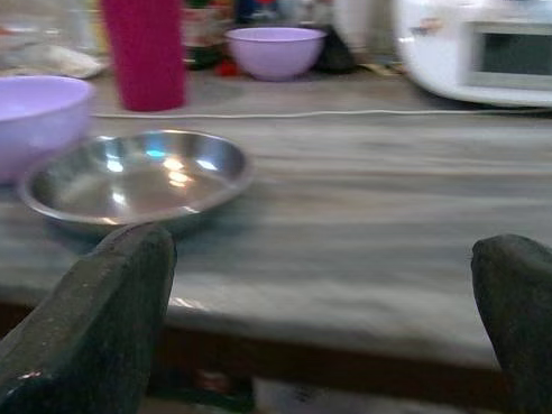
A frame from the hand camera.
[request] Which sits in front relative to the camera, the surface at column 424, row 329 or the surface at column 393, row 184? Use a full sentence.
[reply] Of the surface at column 424, row 329 and the surface at column 393, row 184, nearest the camera position is the surface at column 424, row 329.
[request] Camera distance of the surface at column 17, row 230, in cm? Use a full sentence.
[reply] Relative to the camera, the surface at column 17, row 230 sits at a depth of 29.6 cm.
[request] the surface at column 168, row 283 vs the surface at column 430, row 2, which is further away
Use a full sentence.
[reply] Out of the surface at column 168, row 283 and the surface at column 430, row 2, the one further from the camera is the surface at column 430, row 2.
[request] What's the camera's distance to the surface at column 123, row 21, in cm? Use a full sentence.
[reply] The distance from the camera to the surface at column 123, row 21 is 49.0 cm.
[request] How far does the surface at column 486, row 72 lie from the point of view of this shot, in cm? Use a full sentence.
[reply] The range from the camera to the surface at column 486, row 72 is 52.1 cm.
